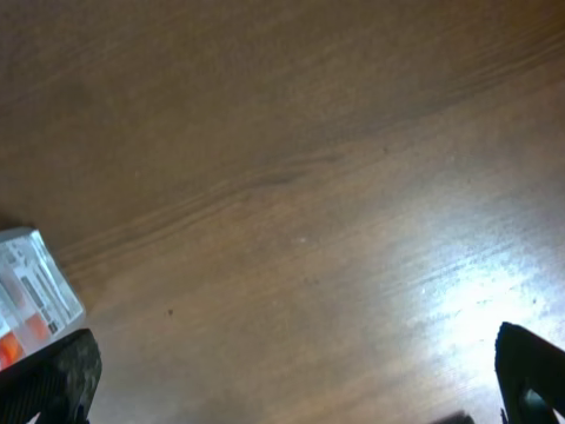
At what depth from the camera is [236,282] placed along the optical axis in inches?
15.38

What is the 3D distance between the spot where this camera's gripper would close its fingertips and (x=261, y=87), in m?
0.304

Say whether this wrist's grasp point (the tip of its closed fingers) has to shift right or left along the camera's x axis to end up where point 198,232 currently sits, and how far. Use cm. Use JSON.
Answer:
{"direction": "left", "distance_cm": 8.4}

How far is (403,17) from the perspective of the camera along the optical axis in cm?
34.8

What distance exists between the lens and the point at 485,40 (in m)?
0.352

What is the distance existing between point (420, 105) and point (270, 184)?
16.2 centimetres

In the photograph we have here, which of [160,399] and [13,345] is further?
[160,399]

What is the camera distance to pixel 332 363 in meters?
0.407

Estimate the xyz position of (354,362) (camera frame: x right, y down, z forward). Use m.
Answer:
(0.077, 0.160, 0.407)

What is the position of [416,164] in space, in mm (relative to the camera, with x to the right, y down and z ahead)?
(130, -46, 371)

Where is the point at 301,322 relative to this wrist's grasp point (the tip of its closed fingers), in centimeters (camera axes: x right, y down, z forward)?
(2.0, 8.0, 30.4)

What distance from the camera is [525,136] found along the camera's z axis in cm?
36.7

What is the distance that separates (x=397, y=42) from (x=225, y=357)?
35.7cm

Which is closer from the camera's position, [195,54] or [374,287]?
[195,54]

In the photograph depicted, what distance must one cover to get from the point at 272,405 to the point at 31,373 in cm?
38.6

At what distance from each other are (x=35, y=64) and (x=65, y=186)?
116 millimetres

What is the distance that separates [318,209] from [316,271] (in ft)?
0.211

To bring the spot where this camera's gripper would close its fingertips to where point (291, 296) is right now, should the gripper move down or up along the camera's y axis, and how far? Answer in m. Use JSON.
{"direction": "down", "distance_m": 0.052}

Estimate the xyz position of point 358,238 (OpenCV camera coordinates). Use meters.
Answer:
(0.076, 0.027, 0.384)

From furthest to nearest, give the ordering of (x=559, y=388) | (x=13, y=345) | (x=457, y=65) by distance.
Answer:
1. (x=457, y=65)
2. (x=13, y=345)
3. (x=559, y=388)

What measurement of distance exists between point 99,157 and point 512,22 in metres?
0.409

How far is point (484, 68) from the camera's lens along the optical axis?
14.02 inches

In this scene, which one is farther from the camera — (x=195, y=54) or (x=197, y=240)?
(x=197, y=240)

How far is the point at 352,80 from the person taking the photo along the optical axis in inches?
14.07

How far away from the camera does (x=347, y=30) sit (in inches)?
13.78

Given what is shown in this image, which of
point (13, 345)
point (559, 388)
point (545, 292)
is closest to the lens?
point (559, 388)

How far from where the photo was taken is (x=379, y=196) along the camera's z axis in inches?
14.82
